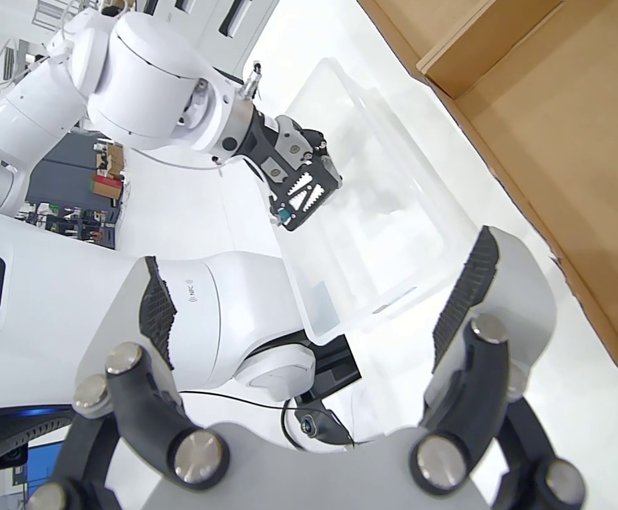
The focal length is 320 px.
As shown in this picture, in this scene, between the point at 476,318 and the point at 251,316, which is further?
the point at 251,316

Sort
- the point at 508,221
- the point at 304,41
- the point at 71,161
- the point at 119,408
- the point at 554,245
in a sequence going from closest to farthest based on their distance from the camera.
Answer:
the point at 119,408 < the point at 554,245 < the point at 508,221 < the point at 304,41 < the point at 71,161

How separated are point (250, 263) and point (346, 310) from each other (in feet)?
0.64

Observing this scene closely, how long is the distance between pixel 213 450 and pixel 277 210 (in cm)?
27.6

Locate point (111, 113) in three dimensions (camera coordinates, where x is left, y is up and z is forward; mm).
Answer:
(175, 124, 278)

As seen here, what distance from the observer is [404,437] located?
0.06 metres

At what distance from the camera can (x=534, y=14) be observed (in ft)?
0.89

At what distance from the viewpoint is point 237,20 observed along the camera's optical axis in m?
0.90

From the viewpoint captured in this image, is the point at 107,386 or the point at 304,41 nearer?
the point at 107,386

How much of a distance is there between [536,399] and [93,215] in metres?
4.93

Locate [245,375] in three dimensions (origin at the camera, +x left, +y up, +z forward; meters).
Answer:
(0.110, -0.203, 0.549)

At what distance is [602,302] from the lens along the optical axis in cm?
23.8

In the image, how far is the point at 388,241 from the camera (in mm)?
411

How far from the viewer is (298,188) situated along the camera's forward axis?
1.008ft

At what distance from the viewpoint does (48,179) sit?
3810 mm

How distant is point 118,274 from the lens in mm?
438

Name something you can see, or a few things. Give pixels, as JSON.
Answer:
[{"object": "tray", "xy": [380, 120]}]

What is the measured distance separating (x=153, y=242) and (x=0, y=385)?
3.40 m
